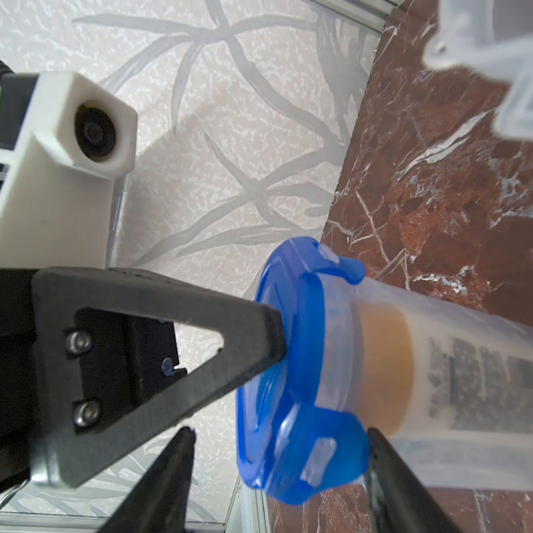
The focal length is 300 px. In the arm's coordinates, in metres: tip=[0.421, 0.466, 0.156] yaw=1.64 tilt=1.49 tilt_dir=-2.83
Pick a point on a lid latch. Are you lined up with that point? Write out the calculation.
Lid latch: at (324, 453)
Spot straight below the gripper: (415, 461)
Gap right in the image ≈ 0.013 m (as if seen from straight overhead; perspective puts the point's pixel left of the landing spot)
Gap up in the image ≈ -0.007 m (as if seen from straight overhead; perspective puts the point's pixel above the landing spot)
Image right, in the arm's axes = (cos(yaw), sin(yaw)) = (cos(1.64), sin(1.64)) = (-0.069, 0.998)
Image up, in the arm's axes = (-sin(yaw), cos(yaw)) = (-0.998, -0.069)
Move = gap right × image right + gap up × image up = 0.013 × (-0.069, 0.998) + (-0.007) × (-0.998, -0.069) = (0.006, 0.013) m
New position = tip + move = (0.421, 0.466) + (0.006, 0.013) = (0.427, 0.479) m
Length of the move = √(0.006² + 0.013²) = 0.014 m
Lined up (within 0.02 m)? 0.014 < 0.02, so yes
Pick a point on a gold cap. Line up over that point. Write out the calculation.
Gold cap: at (387, 372)
Spot straight below the gripper: (415, 461)
Gap right in the image ≈ 0.027 m (as if seen from straight overhead; perspective puts the point's pixel left of the landing spot)
Gap up in the image ≈ 0.012 m
Image right, in the arm's axes = (cos(yaw), sin(yaw)) = (cos(1.64), sin(1.64)) = (-0.069, 0.998)
Image up, in the arm's axes = (-sin(yaw), cos(yaw)) = (-0.998, -0.069)
Move = gap right × image right + gap up × image up = 0.027 × (-0.069, 0.998) + 0.012 × (-0.998, -0.069) = (-0.014, 0.026) m
New position = tip + move = (0.421, 0.466) + (-0.014, 0.026) = (0.407, 0.492) m
Length of the move = √((-0.014)² + 0.026²) = 0.030 m
Lined up already (within 0.02 m)? 0.030 ≥ 0.02, so no
